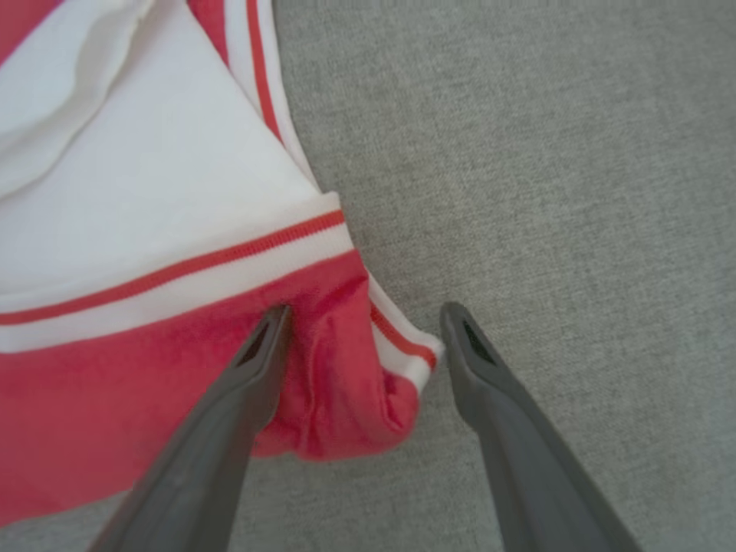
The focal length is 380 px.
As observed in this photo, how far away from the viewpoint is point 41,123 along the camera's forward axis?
0.113m

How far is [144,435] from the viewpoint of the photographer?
0.103 meters

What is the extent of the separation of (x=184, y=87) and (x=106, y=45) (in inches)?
0.98

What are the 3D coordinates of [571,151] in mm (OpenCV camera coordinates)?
(59, -36, 110)

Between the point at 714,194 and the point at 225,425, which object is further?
the point at 714,194

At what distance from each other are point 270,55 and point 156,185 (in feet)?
0.168

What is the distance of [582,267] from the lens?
105mm

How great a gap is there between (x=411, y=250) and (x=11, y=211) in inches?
4.75

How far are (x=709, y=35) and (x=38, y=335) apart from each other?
0.737ft

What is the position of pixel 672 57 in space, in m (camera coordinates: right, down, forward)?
(0.094, -0.068, 0.115)

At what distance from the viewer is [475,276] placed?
106 mm

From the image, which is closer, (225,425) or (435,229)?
(225,425)

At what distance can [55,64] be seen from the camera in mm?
113

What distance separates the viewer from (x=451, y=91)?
11.5 centimetres

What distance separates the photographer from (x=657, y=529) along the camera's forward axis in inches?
3.78

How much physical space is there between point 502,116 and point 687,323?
0.263ft

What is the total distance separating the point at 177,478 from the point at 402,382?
0.059 m

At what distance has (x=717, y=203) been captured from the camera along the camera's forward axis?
10.7 cm

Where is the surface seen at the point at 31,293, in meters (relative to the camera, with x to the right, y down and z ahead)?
(-0.098, 0.005, 0.109)

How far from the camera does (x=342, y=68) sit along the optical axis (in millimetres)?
118

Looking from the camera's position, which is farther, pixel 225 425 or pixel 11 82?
pixel 11 82
